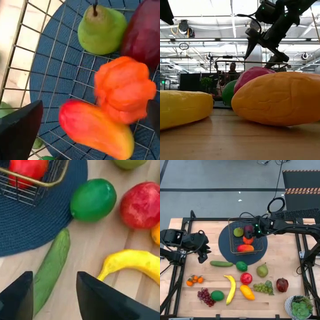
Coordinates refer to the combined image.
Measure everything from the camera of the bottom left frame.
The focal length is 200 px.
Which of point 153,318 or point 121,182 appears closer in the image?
point 153,318

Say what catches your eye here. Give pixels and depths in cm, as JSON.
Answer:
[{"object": "cucumber", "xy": [52, 270], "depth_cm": 30.5}]

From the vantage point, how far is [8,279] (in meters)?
0.31

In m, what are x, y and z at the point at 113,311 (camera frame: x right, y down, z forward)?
(0.010, 0.023, 0.068)

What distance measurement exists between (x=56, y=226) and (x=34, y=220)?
0.04 meters

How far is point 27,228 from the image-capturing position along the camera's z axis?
1.112ft

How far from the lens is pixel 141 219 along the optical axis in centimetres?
36.0

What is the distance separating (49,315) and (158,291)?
20.3 cm

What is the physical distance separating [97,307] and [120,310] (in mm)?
14

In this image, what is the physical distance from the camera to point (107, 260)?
35.6 cm

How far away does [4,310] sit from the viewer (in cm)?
6.0

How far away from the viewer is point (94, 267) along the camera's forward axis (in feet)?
1.19

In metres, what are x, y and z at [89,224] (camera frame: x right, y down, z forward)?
(0.015, -0.028, 0.384)

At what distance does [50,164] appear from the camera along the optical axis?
1.274 ft

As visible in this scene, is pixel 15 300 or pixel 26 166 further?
pixel 26 166

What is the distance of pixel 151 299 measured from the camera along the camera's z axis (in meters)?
0.38

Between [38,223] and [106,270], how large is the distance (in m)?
0.14

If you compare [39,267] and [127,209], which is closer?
[39,267]
